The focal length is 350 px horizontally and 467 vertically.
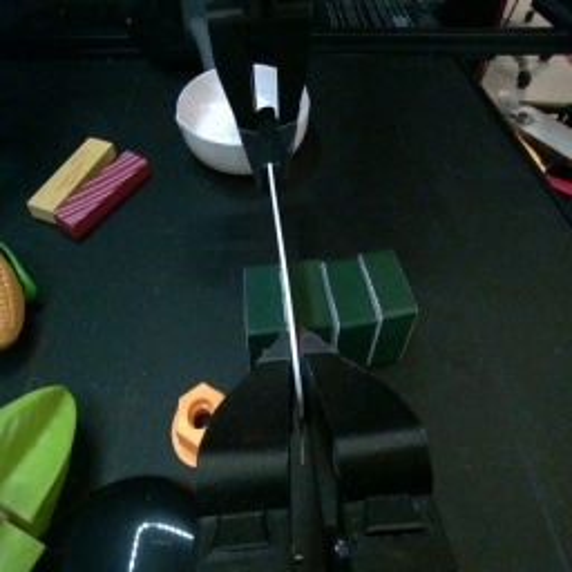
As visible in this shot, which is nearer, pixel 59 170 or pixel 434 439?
pixel 434 439

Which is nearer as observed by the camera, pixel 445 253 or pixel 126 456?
pixel 126 456

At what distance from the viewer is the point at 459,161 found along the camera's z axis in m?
0.329

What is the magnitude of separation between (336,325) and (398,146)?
215mm

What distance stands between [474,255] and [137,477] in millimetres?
252

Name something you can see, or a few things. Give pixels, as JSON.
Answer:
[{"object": "knife", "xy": [280, 246]}, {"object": "white bowl", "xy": [233, 124]}]

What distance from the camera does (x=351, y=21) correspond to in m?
0.518

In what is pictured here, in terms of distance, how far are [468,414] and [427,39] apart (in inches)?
16.00

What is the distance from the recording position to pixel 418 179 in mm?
314

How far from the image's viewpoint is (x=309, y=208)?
0.291 meters

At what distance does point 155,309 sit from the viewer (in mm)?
235

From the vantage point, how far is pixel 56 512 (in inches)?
6.47

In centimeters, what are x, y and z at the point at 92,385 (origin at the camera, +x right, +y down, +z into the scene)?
(-11.5, 4.3, 20.5)

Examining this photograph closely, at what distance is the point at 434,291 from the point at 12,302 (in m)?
0.268

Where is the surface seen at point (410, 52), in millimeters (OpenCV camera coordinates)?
(161, -233, 457)

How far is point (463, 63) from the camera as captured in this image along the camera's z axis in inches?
17.54

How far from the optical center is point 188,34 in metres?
0.405

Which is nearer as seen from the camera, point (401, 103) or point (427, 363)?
point (427, 363)
